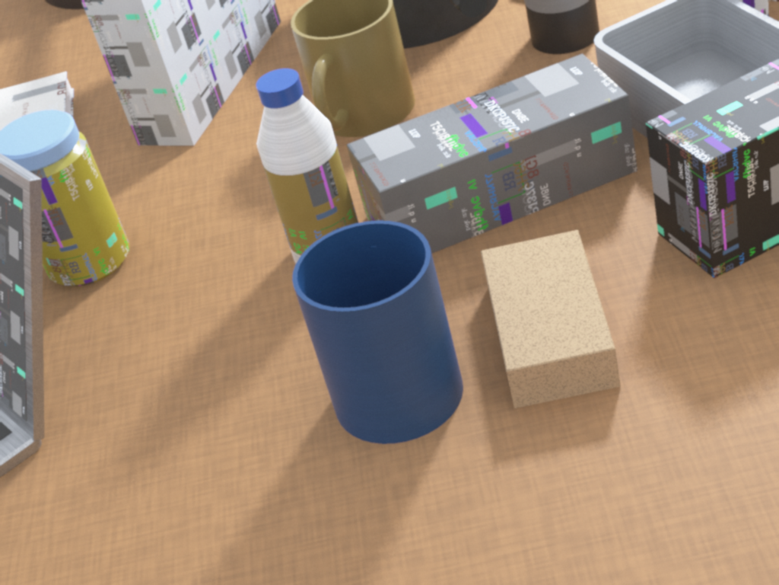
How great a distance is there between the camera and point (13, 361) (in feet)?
2.997

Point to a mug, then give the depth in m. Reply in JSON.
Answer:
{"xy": [354, 64], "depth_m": 1.099}

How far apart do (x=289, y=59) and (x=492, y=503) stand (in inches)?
23.52

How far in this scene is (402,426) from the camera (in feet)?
2.784

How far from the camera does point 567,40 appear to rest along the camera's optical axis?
1.166 m

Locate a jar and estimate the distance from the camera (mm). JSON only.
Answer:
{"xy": [68, 198], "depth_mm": 1007}

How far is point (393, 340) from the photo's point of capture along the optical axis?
0.807m

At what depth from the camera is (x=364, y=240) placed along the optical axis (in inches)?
33.85

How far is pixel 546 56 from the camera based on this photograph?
3.862 ft

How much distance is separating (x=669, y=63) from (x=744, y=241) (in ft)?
0.861

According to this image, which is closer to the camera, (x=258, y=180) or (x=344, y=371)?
(x=344, y=371)

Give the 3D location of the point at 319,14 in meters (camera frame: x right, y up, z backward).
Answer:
(-0.059, 0.234, -1.152)

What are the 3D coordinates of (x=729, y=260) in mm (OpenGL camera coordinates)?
(226, 21, -910)

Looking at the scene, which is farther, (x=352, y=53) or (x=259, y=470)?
(x=352, y=53)

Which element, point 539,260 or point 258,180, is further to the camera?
point 258,180

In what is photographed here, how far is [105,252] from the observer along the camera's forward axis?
3.434ft

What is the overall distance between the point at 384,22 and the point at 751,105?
0.329 metres

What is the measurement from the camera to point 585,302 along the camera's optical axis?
871mm

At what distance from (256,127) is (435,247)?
267 millimetres
